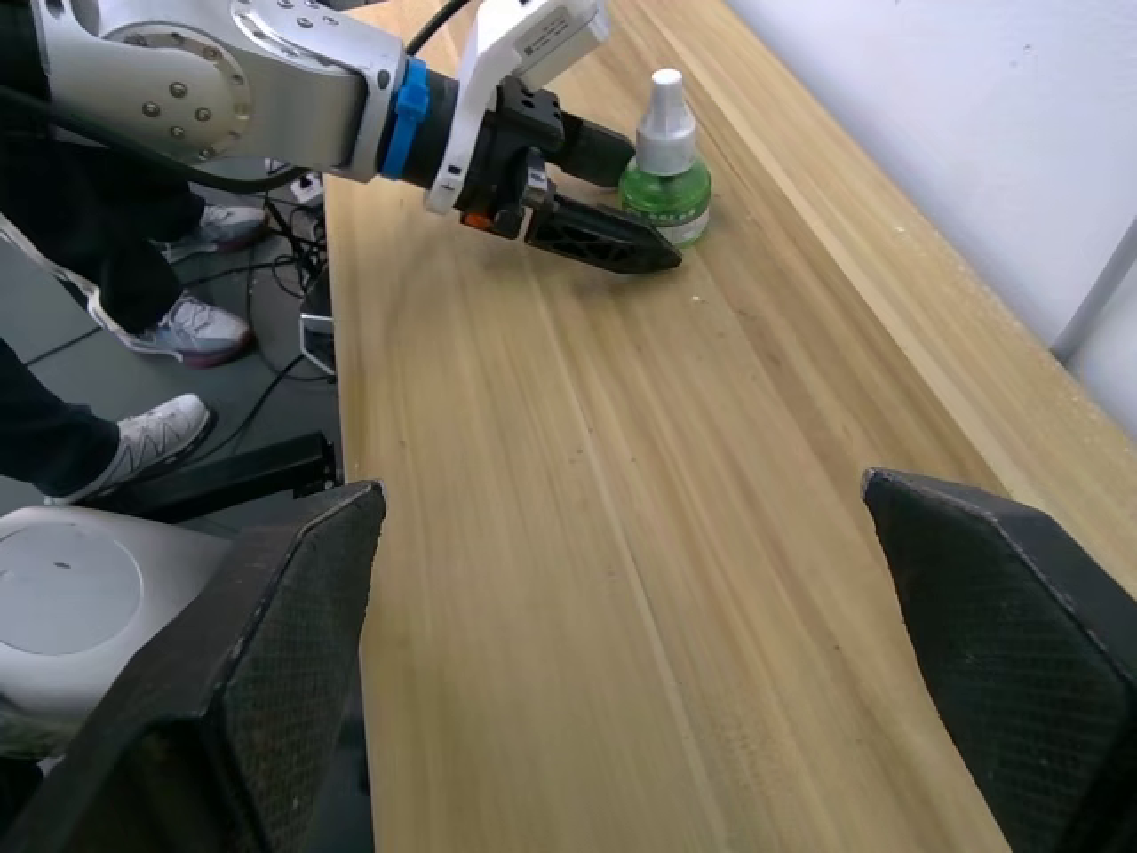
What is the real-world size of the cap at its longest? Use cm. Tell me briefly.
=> around 4.3 cm
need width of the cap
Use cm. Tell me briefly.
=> Maybe 2.3 cm.
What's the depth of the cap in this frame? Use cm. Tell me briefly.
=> Maybe 30.2 cm.
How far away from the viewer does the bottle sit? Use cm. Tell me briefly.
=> About 31.9 cm from the camera.
